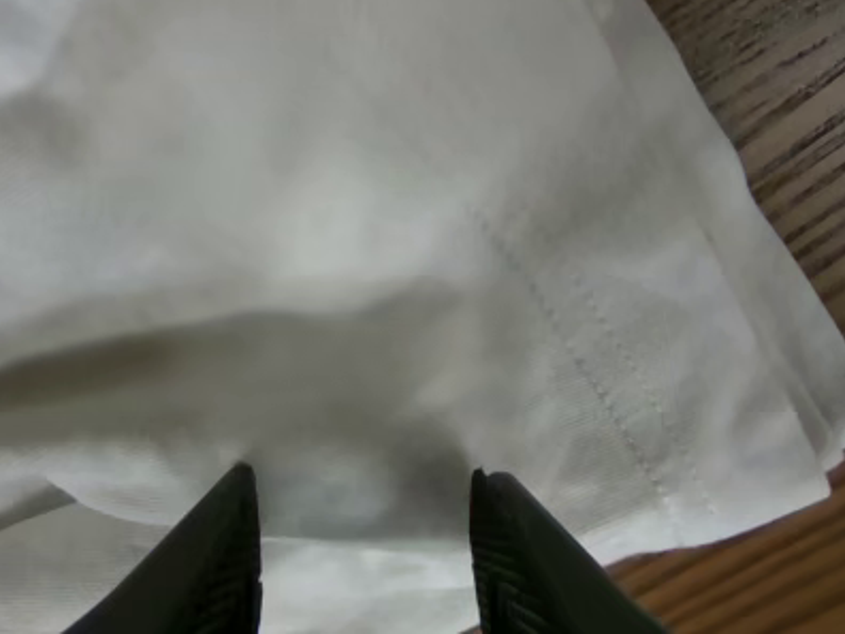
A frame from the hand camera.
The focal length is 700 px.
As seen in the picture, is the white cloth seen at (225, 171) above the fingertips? yes
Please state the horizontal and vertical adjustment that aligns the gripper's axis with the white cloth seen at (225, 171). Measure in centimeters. 2.2 to the left, then 4.0 up
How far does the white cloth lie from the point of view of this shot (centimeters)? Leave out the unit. 9.9
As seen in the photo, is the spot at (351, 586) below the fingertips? yes
